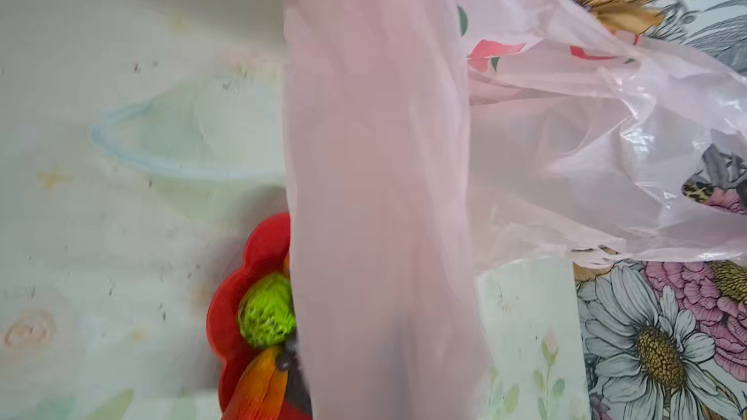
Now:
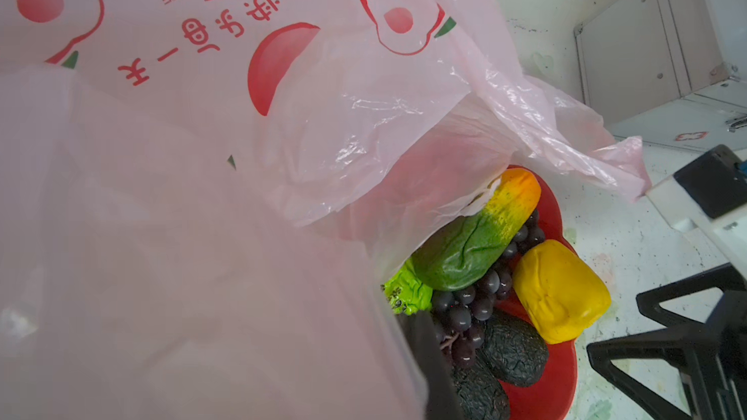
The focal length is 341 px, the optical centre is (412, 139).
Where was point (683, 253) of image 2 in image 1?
[489, 287]
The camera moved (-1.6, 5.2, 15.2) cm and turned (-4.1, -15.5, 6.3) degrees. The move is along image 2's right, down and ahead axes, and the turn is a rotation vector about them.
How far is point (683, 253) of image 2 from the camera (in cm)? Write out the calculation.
Match in image 1: (489, 287)
Lens distortion: small, but non-square pixels can throw off triangulation
Estimated depth ~ 45.7 cm
